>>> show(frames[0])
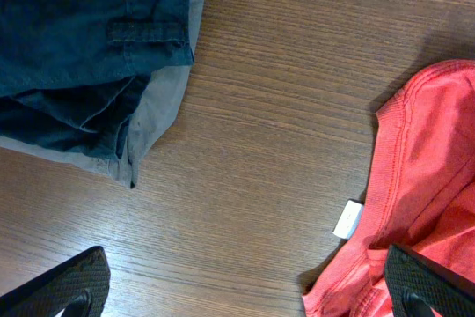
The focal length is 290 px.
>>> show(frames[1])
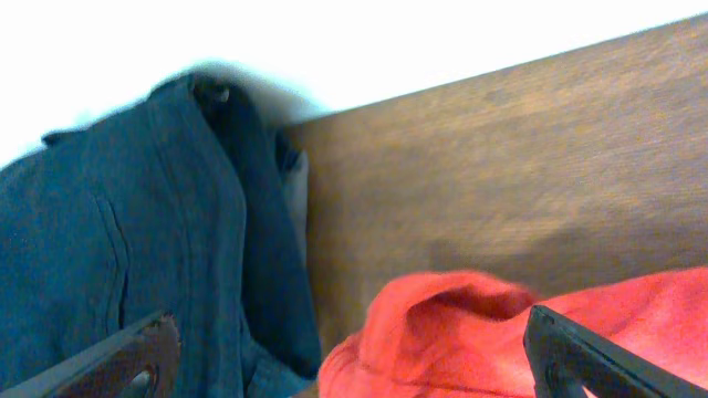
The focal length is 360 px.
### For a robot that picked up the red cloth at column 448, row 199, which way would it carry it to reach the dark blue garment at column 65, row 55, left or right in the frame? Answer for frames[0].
Left.

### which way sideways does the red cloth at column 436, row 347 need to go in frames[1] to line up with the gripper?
Left.

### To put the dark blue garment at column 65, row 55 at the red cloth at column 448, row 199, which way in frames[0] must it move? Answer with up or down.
Down.

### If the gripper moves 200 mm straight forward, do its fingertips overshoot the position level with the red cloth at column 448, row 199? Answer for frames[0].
Yep.

